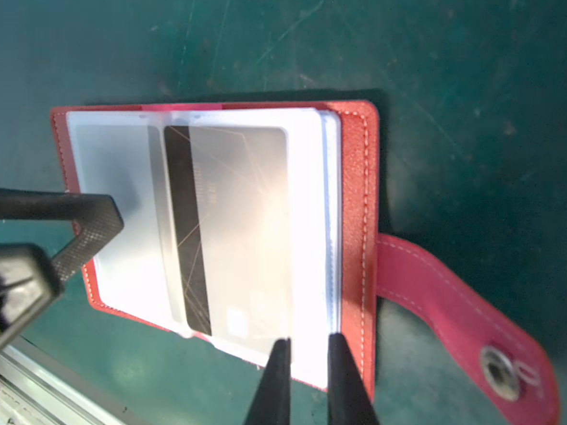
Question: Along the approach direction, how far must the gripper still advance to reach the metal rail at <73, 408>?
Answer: 8.3 cm

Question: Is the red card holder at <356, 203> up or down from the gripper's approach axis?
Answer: up

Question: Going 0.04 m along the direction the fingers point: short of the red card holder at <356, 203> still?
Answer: no

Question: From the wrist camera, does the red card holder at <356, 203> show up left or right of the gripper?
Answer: right

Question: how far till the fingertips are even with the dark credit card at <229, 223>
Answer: 4.2 cm

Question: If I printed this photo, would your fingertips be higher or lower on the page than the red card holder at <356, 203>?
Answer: lower

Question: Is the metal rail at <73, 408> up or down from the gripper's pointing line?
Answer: down

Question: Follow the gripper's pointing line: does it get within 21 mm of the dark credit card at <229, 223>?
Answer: no

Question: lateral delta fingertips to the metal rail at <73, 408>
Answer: left 16.8 cm

